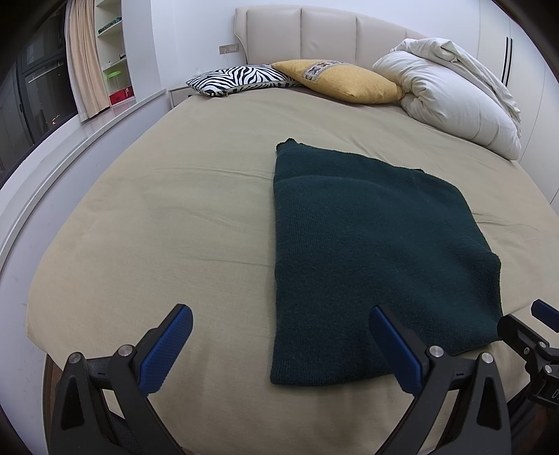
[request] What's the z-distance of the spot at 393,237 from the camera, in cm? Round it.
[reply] The depth is 17 cm.
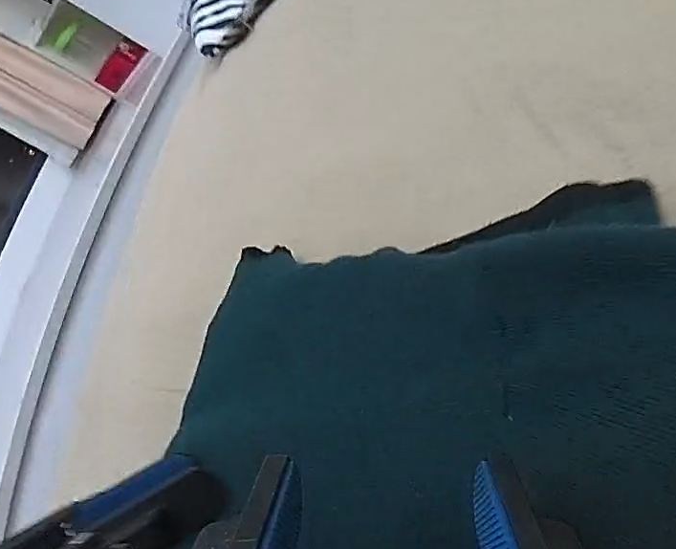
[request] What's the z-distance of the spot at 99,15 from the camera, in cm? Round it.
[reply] The depth is 217 cm.
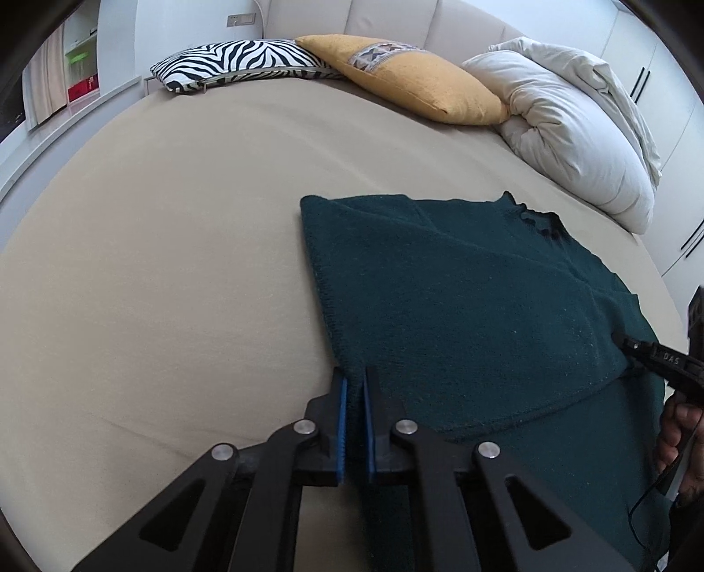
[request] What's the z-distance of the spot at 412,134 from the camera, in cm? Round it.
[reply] The depth is 31 cm.
